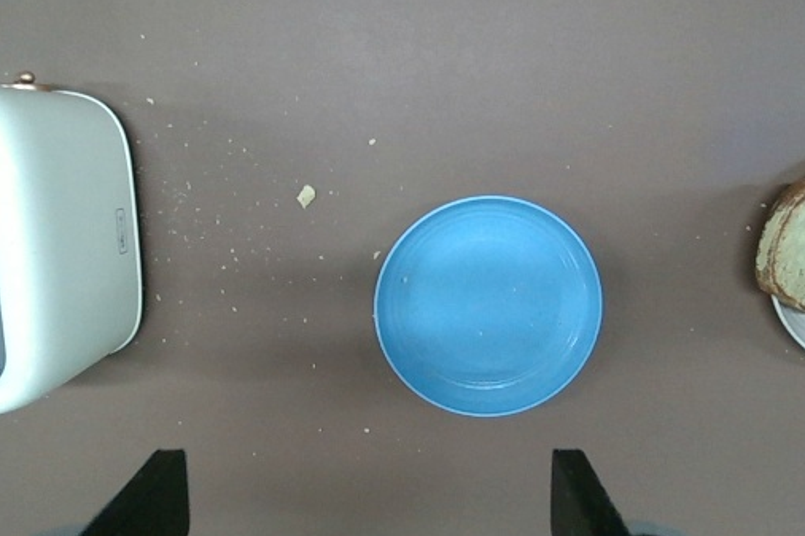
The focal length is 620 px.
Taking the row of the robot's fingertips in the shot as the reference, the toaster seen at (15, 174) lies above it.
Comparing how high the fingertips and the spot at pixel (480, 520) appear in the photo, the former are higher.
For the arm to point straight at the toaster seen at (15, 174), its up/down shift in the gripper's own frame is 7.7 cm up.
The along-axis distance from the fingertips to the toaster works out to 23.1 cm.
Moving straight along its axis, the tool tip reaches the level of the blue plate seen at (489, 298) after 38.9 cm.
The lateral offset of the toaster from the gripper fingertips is 24.1 cm left.
